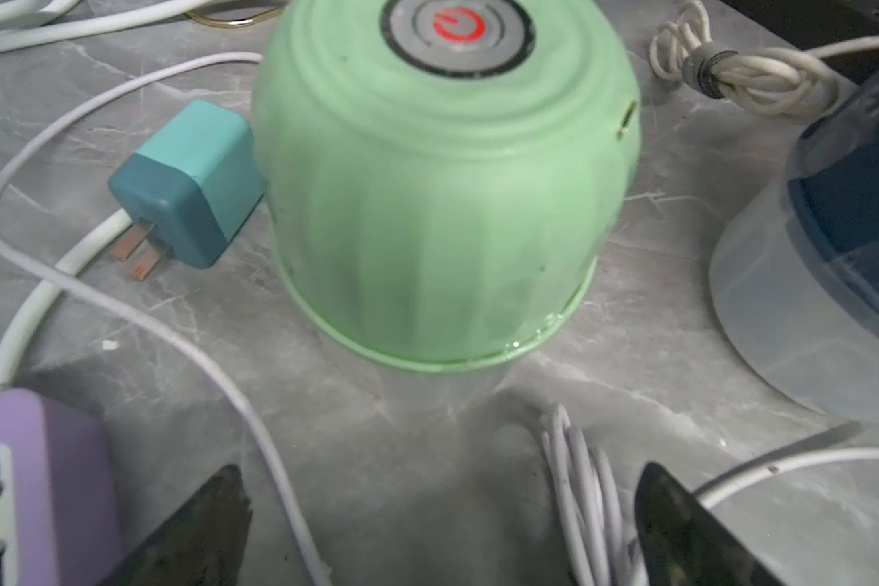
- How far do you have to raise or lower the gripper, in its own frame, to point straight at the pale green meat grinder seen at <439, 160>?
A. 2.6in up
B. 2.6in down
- A
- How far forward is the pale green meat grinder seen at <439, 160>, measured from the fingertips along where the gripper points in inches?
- 0.3in.
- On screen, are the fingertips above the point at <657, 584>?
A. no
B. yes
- B
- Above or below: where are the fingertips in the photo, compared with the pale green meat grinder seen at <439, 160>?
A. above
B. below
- B
